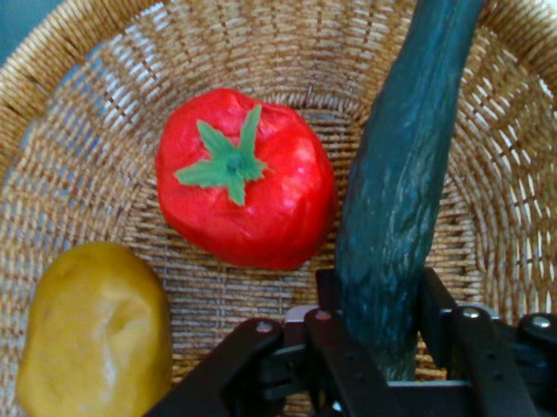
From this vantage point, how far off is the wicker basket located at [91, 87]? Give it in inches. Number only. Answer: 9.7
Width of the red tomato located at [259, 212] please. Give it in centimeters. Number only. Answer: 7.5
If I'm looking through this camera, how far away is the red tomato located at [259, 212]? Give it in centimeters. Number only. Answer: 19.6
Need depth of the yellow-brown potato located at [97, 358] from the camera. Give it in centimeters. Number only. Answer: 20.2
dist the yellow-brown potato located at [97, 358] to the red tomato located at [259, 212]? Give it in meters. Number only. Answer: 0.083
